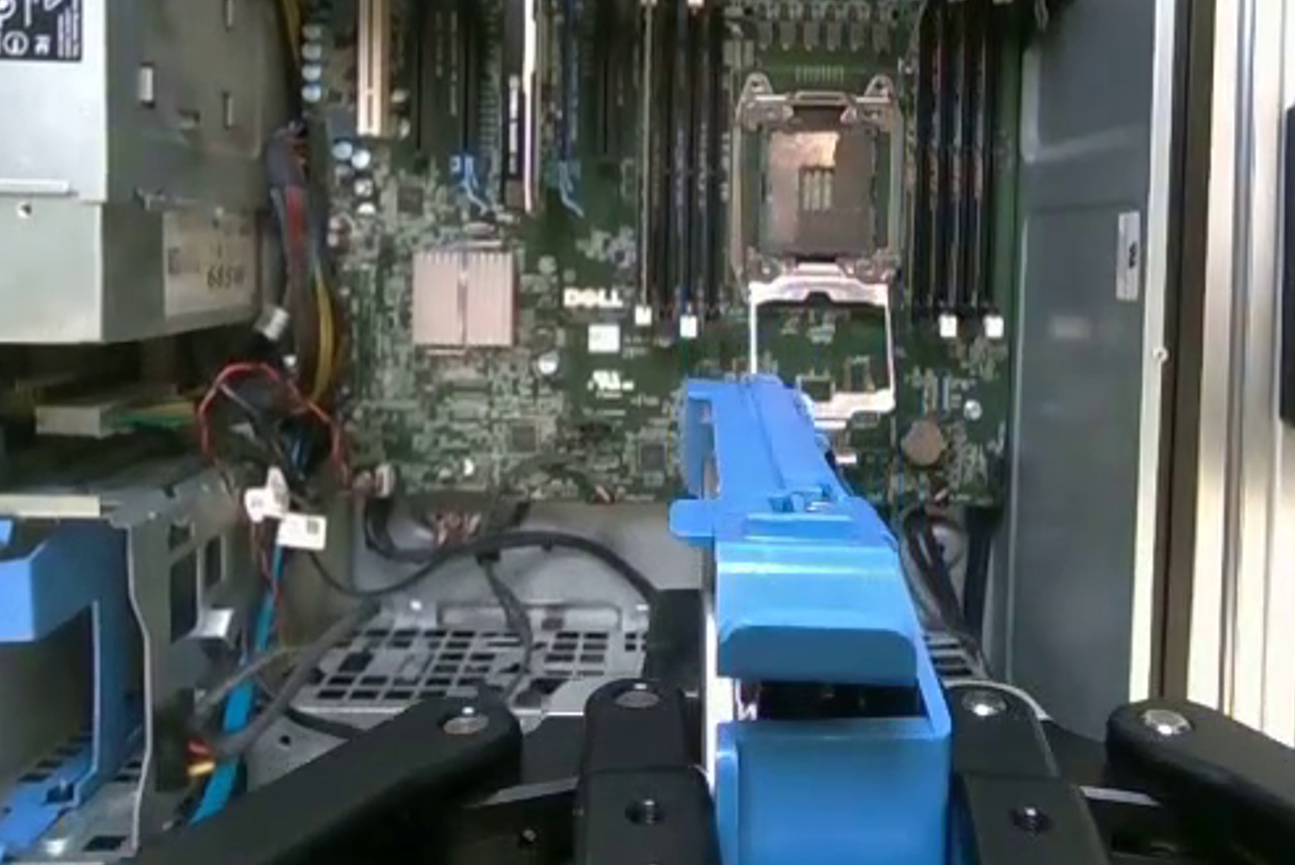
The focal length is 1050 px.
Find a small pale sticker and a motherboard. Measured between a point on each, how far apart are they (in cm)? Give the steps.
Small pale sticker: pixel (206, 248), depth ~ 39.8 cm
Motherboard: pixel (663, 122), depth ~ 47.3 cm
Difference across the image ~ 18.5 cm
Depth difference = 47.3 - 39.8 = 7.5 cm
Straight-line distance = sqrt(difference across the image**2 + depth difference**2) = sqrt(18.5**2 + 7.5**2) = 20.0 cm
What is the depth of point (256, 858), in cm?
8.5
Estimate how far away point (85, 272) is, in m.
0.325
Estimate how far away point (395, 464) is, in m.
0.482
